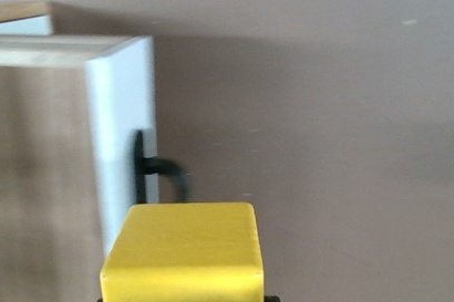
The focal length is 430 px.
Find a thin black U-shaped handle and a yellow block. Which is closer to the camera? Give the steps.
Thin black U-shaped handle: pixel (145, 165), depth: about 27.7 cm
Yellow block: pixel (183, 270), depth: about 13.5 cm
Depths: 13.5 < 27.7
Answer: yellow block
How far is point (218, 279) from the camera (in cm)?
13.4
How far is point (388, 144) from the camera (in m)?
0.404
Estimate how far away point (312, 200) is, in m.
0.441
